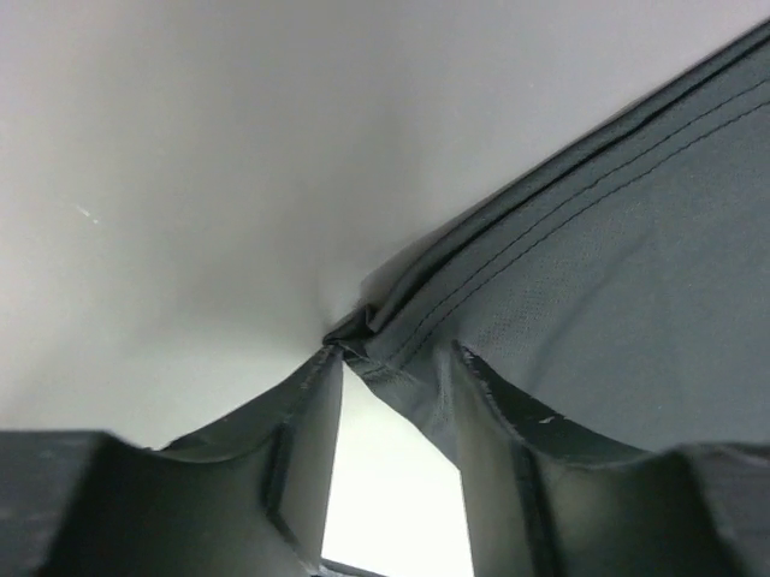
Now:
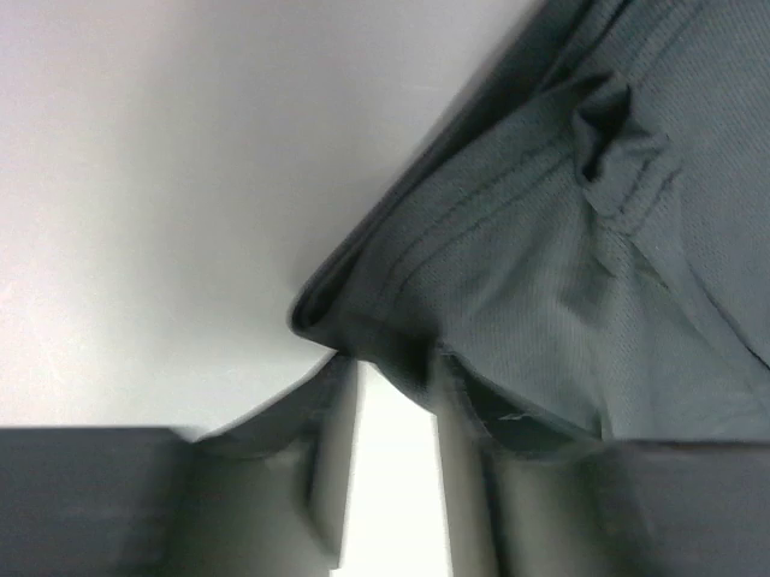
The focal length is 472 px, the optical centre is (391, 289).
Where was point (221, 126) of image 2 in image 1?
out of view
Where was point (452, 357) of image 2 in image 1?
on the gripper
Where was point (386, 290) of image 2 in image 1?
moved
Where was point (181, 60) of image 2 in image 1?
out of view
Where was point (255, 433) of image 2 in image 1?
on the gripper
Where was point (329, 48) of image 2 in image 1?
out of view
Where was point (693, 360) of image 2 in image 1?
out of view
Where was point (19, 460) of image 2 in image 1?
on the gripper
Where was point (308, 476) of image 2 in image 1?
on the gripper
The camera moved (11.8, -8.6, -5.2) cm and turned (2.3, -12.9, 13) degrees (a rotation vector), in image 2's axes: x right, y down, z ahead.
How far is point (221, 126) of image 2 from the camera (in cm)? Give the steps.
Match in image 1: out of view, so can't triangulate
Depth ~ 10.8 cm
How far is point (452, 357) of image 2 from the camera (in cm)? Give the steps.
Match in image 1: it moves with the camera, so can't triangulate
Depth ~ 12.8 cm
